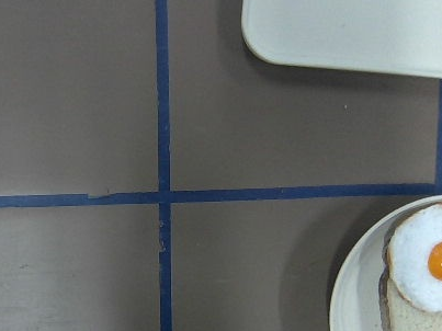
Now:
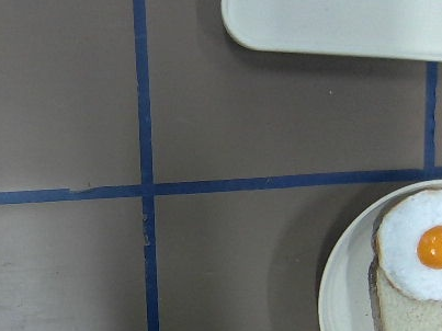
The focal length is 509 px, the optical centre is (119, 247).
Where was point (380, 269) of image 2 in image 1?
[390, 280]
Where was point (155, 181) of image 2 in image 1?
[172, 189]
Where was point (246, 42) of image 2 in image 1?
[265, 56]
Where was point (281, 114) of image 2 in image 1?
[296, 126]
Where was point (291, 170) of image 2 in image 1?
[305, 181]
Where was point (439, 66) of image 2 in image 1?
out of view
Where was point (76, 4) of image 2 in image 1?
[100, 15]
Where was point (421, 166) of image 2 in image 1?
[433, 180]
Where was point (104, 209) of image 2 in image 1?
[121, 215]
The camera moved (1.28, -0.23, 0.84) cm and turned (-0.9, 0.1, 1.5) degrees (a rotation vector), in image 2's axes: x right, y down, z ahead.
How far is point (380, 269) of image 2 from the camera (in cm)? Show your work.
In image 1: (390, 280)
Lens distortion: small
With the camera's turn undone = (390, 280) rotated by (0.9, -0.1, -1.5) degrees = (389, 265)
Disparity in x = 389 - 380 = 9 px, too small to triangulate
Estimated depth ≈ 41.9 cm
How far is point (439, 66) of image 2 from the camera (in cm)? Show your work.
In image 1: out of view, so can't triangulate
Estimated depth ≈ 41.9 cm
